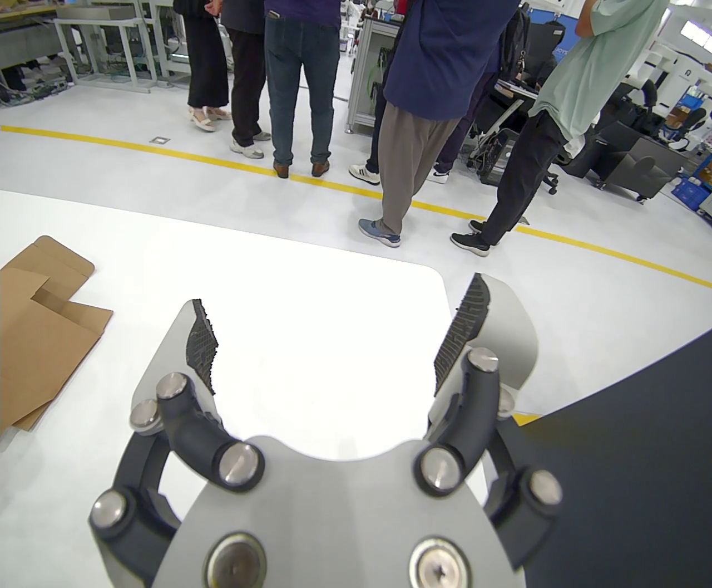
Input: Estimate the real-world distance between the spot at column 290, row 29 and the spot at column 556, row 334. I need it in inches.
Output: 79.7in
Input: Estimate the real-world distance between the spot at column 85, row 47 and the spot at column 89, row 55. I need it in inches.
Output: 3.6in
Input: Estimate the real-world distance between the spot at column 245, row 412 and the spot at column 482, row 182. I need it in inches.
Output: 107.5in
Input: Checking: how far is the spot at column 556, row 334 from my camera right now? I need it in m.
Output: 1.314m
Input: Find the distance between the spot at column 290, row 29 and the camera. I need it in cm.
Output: 122.7cm
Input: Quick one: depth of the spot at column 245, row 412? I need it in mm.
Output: 297mm
